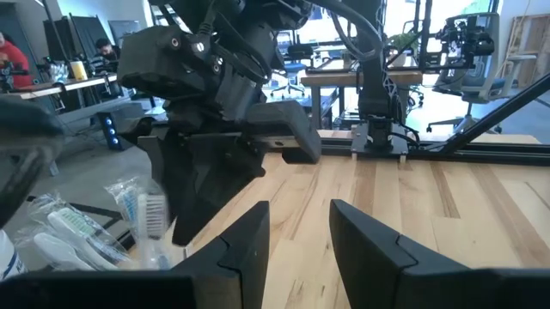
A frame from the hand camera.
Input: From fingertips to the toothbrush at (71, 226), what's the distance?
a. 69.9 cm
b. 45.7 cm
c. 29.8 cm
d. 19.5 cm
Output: d
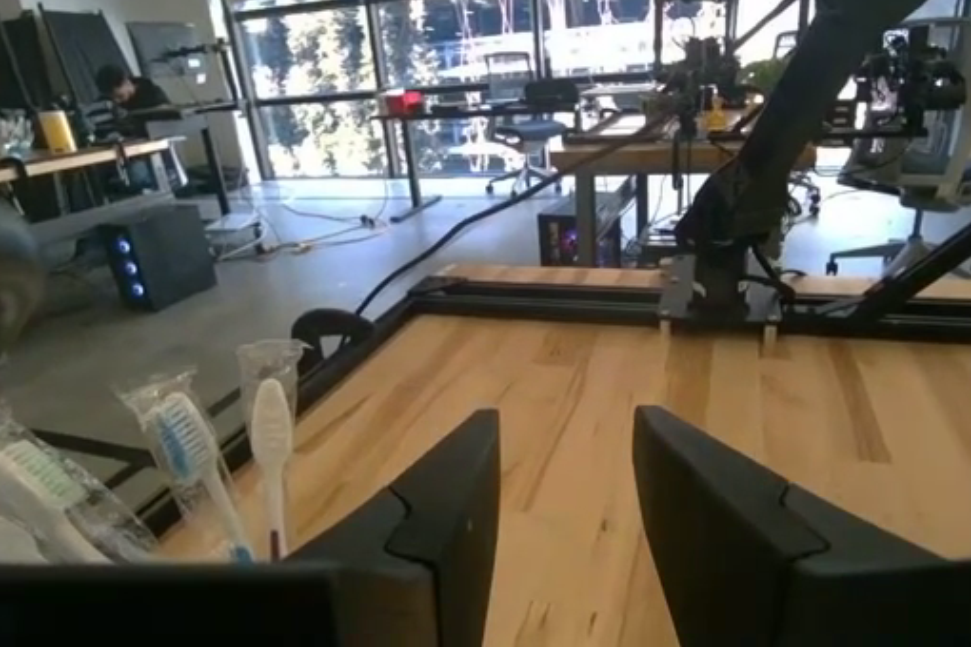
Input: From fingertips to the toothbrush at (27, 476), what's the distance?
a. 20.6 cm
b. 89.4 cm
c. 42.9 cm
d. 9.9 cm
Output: a
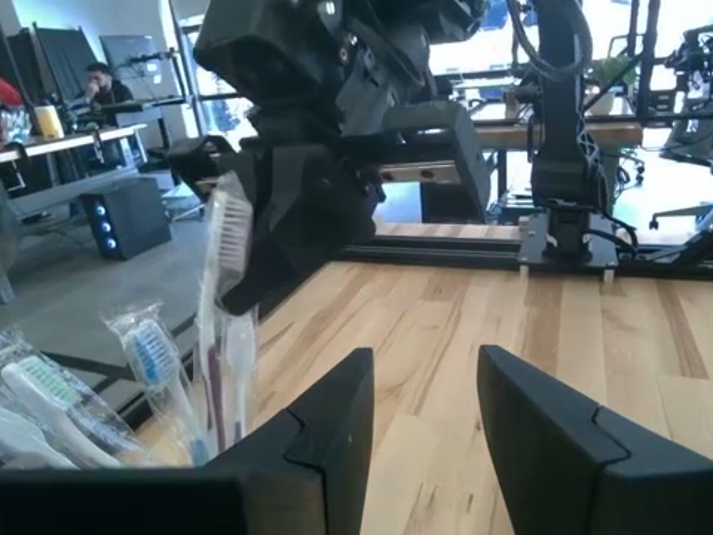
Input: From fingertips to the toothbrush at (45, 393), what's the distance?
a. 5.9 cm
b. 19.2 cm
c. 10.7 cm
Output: b
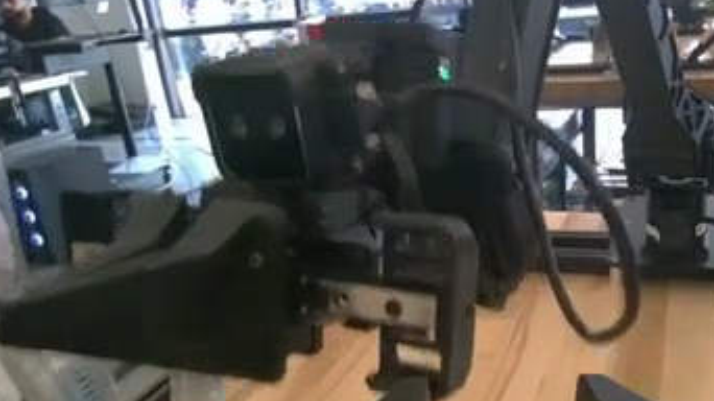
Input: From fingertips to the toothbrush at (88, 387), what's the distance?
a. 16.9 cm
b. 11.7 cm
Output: a
